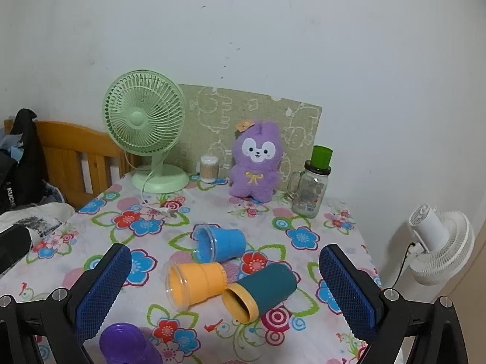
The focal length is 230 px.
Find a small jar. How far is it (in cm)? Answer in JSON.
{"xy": [209, 162], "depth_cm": 67.9}
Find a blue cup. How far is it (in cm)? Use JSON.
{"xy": [217, 244], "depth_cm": 36.3}
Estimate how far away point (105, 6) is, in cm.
54.3
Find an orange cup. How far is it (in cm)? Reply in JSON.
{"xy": [190, 283], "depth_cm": 27.9}
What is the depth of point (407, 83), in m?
0.492
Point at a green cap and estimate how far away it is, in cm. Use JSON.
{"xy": [321, 154], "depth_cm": 51.4}
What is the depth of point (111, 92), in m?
0.468
